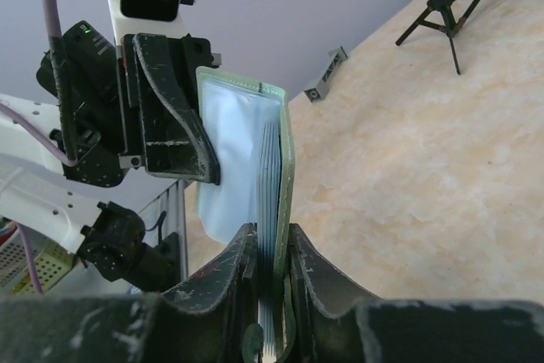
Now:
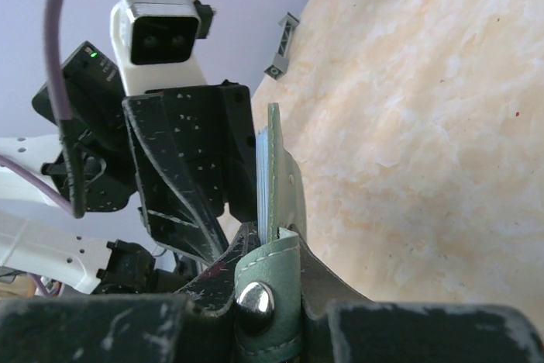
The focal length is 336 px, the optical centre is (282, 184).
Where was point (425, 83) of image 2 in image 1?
[472, 159]
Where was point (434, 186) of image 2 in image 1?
[466, 252]
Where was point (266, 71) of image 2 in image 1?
[306, 92]
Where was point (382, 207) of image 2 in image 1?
[409, 255]
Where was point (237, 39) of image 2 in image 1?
[285, 52]
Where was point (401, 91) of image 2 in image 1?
[447, 158]
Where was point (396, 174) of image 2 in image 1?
[429, 229]
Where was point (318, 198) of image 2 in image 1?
[340, 226]
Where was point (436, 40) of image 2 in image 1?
[490, 126]
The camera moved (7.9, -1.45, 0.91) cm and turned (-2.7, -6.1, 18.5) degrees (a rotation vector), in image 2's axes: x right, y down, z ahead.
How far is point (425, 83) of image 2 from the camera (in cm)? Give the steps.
Same point in image 1: (472, 159)
Lens distortion: small
With the camera's turn undone = (472, 159) rotated by (2.7, 6.1, -18.5) degrees = (502, 71)
Shift in x = 502 - 425 = 77 px
Pixels from centre = 502 - 282 = 220 px
Depth = (focal length * move right - pixels from centre * move ahead) / shift = (336 * 7.9 - 220 * 0.91) / 77 = (2654.4 - 200.2) / 77 = 2454.2 / 77 = 31.9 cm
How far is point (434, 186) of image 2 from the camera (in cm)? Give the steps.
Same point in image 1: (466, 252)
Lens distortion: small
With the camera's turn undone = (466, 252) rotated by (2.7, 6.1, -18.5) degrees = (525, 168)
Shift in x = 525 - 434 = 91 px
Pixels from centre = 525 - 282 = 243 px
Depth = (focal length * move right - pixels from centre * move ahead) / shift = (336 * 7.9 - 243 * 0.91) / 91 = (2654.4 - 221.13) / 91 = 2433.27 / 91 = 26.7 cm
